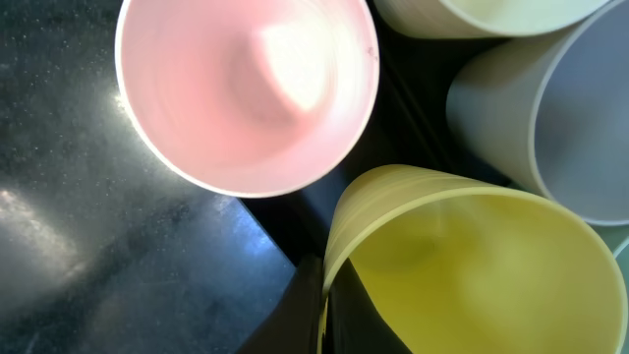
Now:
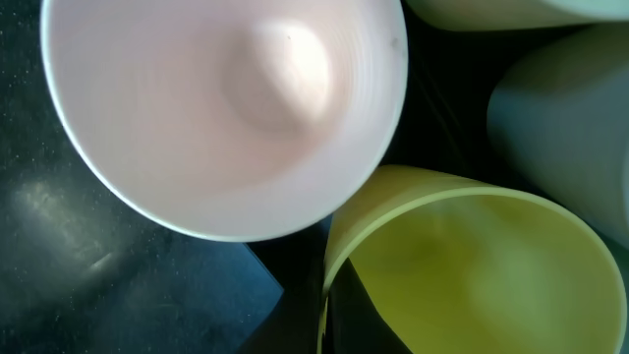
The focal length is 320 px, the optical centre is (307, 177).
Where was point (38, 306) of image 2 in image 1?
[52, 287]
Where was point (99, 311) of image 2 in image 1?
[110, 289]
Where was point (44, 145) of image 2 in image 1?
[62, 137]
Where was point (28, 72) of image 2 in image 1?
[48, 72]
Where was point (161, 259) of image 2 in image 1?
[169, 238]
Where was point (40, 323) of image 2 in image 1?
[54, 303]
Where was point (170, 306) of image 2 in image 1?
[177, 282]
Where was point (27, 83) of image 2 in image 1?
[47, 81]
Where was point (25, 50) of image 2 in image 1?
[46, 53]
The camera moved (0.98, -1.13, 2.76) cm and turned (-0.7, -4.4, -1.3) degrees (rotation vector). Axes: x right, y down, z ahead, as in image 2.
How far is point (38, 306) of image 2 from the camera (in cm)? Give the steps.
Same point in image 1: (52, 287)
Lens distortion: small
With the camera's turn undone = (52, 287) rotated by (0.7, 4.4, 1.3) degrees = (89, 272)
Parallax in x = 89 - 38 = 51 px
Pixels from centre = 89 - 307 = -218 px
Depth = (focal length * move right - pixels from centre * move ahead) / parallax = (320 * 0.98 - (-218) * 2.76) / 51 = (313.6 - (-601.68)) / 51 = 915.28 / 51 = 17.9 cm
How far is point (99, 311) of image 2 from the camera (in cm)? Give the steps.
Same point in image 1: (110, 289)
Lens distortion: small
With the camera's turn undone = (110, 289) rotated by (0.7, 4.4, 1.3) degrees = (141, 276)
Parallax in x = 141 - 99 = 42 px
Pixels from centre = 141 - 307 = -166 px
Depth = (focal length * move right - pixels from centre * move ahead) / parallax = (320 * 0.98 - (-166) * 2.76) / 42 = (313.6 - (-458.16)) / 42 = 771.76 / 42 = 18.4 cm
